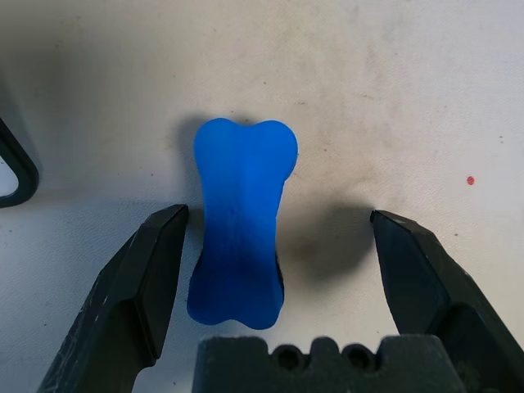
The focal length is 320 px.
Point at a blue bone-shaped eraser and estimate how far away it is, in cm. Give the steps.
Pixel: (240, 220)
Edges: (229, 319), (248, 124)
Size in the image = √((248 − 229)² + (319 − 124)²) = 196 px
True size ≈ 7.4 cm
Depth = focal length × true size ÷ size in the image = 320 × 7.4 ÷ 196 = 12.1 cm
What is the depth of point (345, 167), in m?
0.134
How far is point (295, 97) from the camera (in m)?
0.131
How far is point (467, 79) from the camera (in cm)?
13.1
